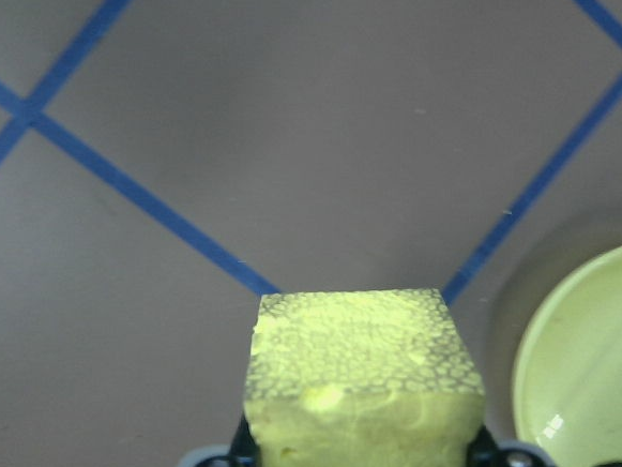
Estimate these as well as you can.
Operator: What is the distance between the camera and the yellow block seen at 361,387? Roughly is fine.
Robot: 5 inches
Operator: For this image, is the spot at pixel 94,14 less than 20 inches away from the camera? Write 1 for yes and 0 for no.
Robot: 1
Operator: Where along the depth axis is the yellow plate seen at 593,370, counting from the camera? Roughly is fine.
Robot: 12 inches
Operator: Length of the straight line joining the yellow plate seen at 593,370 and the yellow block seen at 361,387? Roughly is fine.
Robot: 10 inches
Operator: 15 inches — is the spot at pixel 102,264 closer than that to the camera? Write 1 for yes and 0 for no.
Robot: 1
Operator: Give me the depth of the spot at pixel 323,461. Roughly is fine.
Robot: 5 inches
